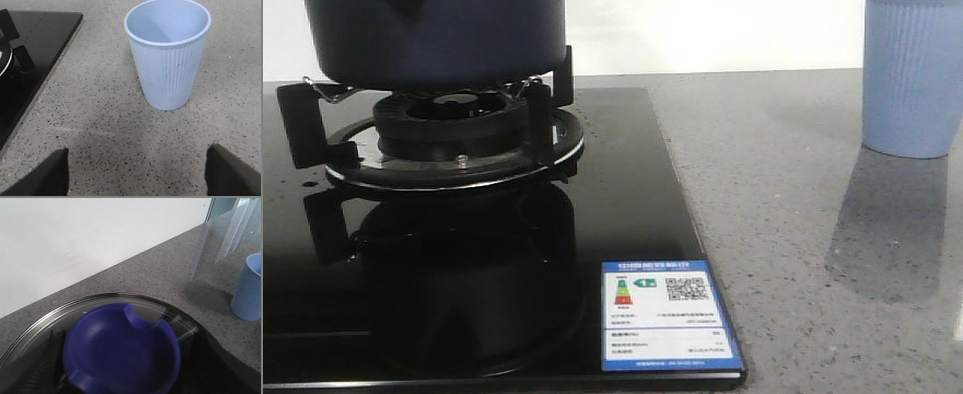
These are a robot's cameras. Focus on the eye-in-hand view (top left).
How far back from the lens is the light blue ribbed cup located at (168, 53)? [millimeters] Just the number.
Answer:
228
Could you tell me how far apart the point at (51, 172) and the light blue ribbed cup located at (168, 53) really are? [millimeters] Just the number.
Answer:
162
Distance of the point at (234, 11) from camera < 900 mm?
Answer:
yes
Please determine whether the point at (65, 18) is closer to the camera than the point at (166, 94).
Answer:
no
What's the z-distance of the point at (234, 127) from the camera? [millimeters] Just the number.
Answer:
282
